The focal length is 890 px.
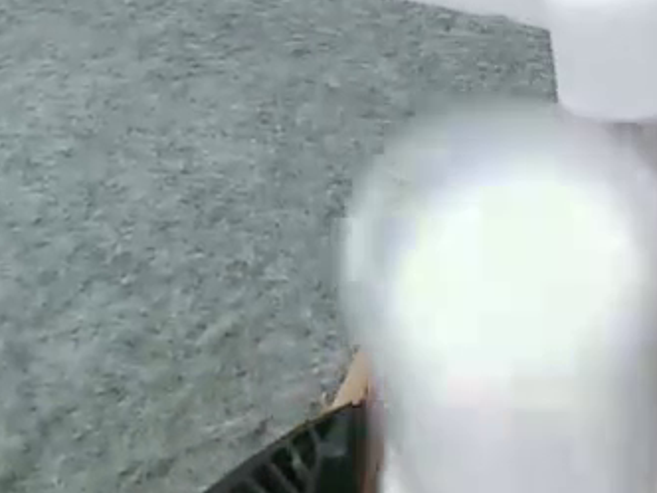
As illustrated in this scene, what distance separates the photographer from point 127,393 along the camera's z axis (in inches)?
9.38

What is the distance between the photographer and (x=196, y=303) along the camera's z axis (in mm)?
257

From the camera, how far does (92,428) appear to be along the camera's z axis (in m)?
0.23

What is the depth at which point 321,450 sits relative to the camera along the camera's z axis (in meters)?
0.11

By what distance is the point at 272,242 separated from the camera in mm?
273

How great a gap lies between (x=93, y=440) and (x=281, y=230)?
82mm

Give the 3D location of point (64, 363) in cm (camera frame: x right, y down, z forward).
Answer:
(-6.8, 3.1, 24.8)

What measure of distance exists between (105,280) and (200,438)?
0.07 m

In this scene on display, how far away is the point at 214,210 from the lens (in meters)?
0.29

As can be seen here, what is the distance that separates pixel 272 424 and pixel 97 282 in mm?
75

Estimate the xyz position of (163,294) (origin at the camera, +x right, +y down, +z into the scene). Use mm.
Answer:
(-46, 13, 262)

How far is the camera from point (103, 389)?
0.24 metres

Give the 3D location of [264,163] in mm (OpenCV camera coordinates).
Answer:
(-21, -28, 303)

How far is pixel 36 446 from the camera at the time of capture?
23.0cm

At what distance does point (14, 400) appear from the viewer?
0.793 feet
